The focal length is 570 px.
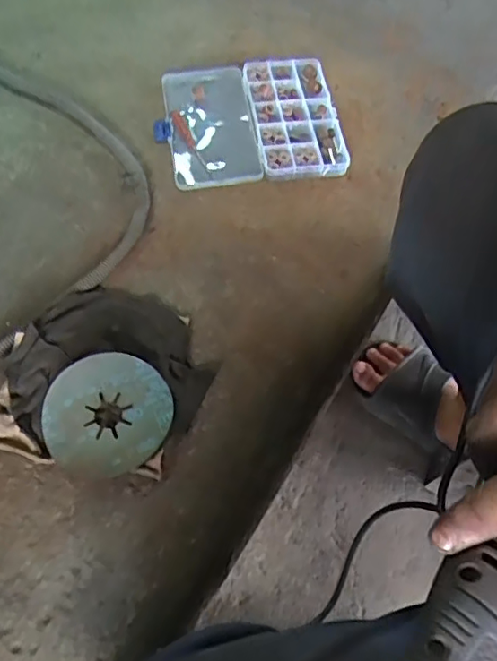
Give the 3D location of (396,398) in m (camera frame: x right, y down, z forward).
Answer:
(0.189, 0.086, 0.725)

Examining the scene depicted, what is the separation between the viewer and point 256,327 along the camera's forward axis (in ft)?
1.822

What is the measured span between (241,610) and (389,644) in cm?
39.5

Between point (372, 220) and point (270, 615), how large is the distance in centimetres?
47.0

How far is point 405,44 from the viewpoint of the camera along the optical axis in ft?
2.262

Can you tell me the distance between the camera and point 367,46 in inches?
27.78

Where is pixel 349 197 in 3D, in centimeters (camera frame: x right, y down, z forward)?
(11.3, -14.9, 63.0)

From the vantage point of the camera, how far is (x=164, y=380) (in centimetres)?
50.9

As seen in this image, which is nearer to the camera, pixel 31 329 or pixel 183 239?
pixel 31 329

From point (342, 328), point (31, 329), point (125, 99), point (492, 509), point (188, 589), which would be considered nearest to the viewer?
point (492, 509)

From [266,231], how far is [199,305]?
4.62 inches

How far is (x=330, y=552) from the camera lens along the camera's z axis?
69.1 cm

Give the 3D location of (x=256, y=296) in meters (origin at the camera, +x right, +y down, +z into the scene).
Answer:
(0.008, -0.034, 0.574)

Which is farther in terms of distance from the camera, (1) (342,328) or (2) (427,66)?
(2) (427,66)

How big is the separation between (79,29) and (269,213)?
1.268 ft

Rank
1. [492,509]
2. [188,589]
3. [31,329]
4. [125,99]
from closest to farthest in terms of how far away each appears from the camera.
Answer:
[492,509] < [188,589] < [31,329] < [125,99]

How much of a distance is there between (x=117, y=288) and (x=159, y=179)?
0.146 m

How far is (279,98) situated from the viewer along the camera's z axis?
0.682m

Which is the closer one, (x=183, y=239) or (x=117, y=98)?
(x=183, y=239)

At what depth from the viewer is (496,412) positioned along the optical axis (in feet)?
0.741

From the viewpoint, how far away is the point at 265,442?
0.511 m

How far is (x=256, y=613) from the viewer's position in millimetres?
668

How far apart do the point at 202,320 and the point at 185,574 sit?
227mm
